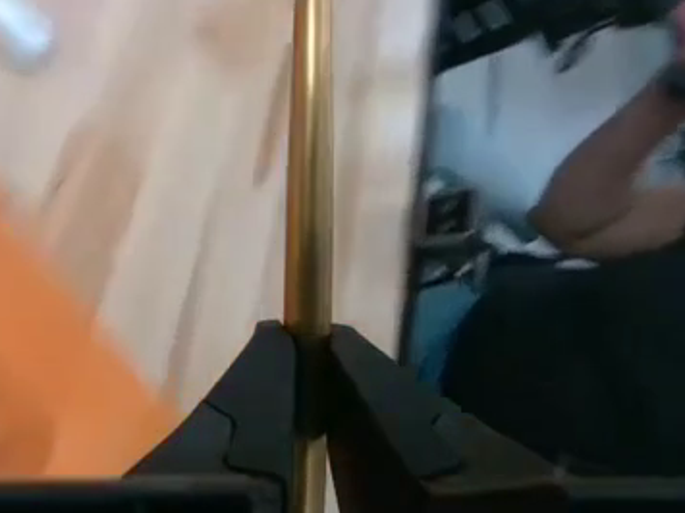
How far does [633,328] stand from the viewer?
67.1 centimetres

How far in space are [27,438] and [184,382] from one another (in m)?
0.081

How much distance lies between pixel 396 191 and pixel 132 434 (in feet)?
0.951

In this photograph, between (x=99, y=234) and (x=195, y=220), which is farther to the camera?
(x=195, y=220)

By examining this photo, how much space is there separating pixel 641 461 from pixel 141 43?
55.3cm

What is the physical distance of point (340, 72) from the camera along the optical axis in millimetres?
457

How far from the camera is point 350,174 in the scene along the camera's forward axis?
44.4cm

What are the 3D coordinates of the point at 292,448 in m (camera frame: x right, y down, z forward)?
(-0.005, 0.020, 0.066)

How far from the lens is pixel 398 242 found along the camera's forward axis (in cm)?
47.9

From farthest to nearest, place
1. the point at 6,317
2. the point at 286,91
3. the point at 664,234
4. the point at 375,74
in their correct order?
the point at 664,234 → the point at 375,74 → the point at 286,91 → the point at 6,317

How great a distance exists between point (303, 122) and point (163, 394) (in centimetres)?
21.4

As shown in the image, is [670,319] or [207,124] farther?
[670,319]

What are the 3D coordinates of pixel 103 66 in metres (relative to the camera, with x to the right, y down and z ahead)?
(-0.116, -0.092, 0.287)

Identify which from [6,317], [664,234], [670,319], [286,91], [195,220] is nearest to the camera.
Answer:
[6,317]

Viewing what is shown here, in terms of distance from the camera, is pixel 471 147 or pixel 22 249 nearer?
pixel 22 249

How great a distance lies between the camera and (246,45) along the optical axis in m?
0.375

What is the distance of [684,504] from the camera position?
0.038m

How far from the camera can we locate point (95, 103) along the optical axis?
0.916 feet

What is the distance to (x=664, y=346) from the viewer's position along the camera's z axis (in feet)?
2.108

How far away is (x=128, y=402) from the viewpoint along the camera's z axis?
269 mm

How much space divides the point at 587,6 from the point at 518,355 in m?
0.439

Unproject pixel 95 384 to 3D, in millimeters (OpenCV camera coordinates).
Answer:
(-106, 55, 257)

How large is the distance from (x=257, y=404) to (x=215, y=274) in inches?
10.13
